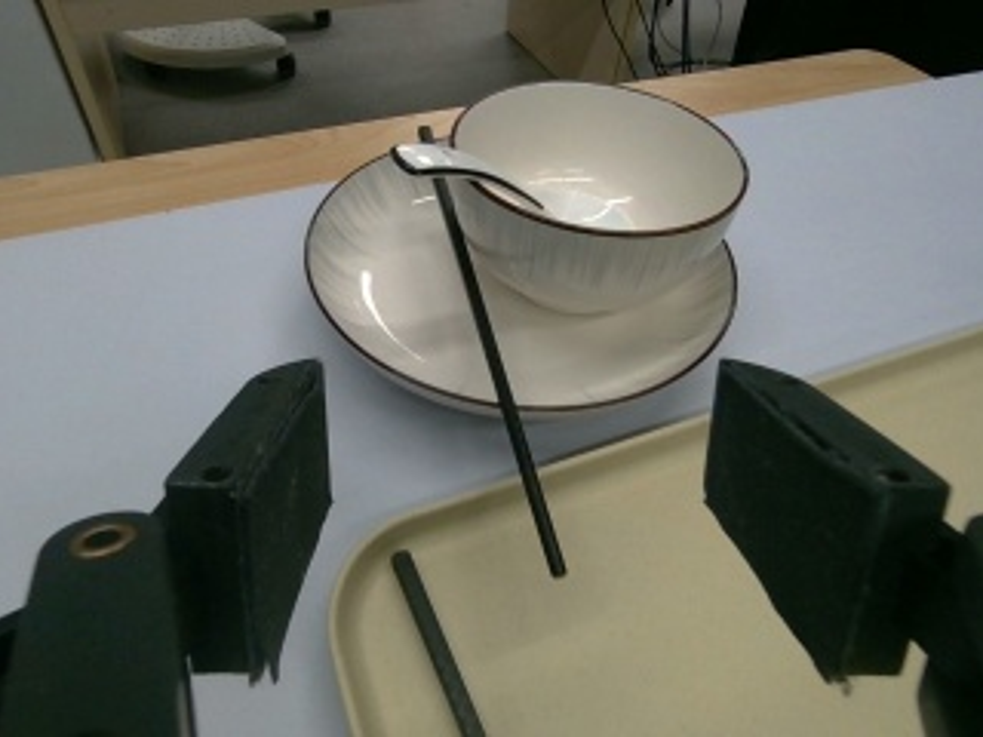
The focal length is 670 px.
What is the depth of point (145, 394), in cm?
26.1
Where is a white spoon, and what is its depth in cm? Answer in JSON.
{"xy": [428, 161], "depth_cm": 22.1}
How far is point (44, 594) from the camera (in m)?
0.06
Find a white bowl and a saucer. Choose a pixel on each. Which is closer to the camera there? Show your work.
White bowl: at (631, 167), depth ≈ 29.9 cm
Saucer: at (585, 360), depth ≈ 27.1 cm
Comparison: 27.1 < 29.9
Closer to the camera: saucer
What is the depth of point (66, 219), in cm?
36.6
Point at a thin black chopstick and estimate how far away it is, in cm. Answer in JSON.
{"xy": [407, 566], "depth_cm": 21.0}
